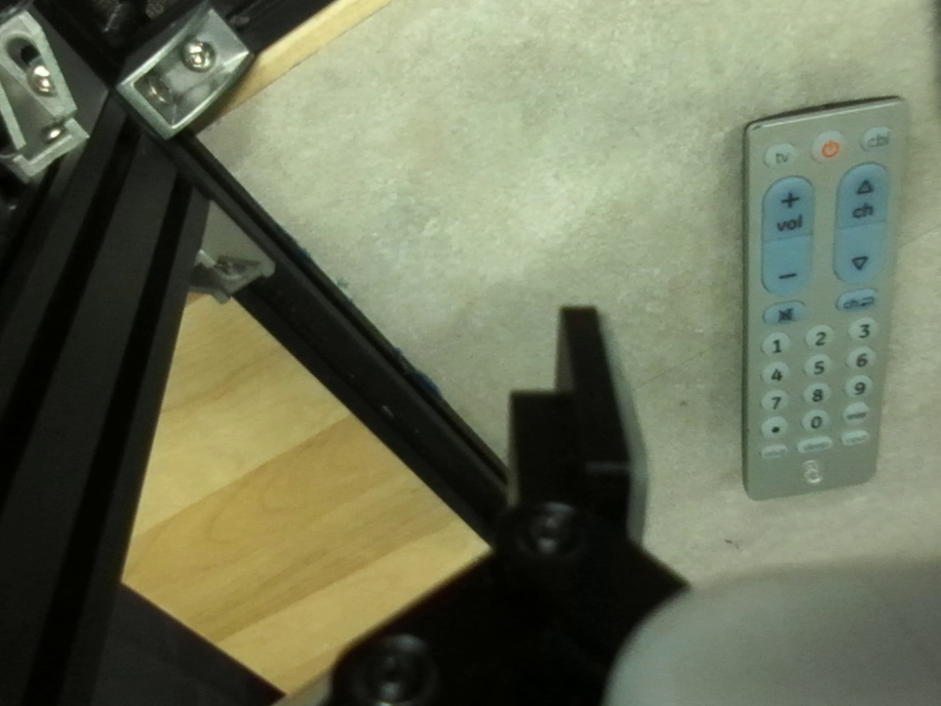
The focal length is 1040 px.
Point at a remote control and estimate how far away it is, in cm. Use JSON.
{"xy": [822, 150], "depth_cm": 30.8}
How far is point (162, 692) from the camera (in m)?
0.53
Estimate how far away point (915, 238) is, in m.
0.35
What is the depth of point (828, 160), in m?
0.31
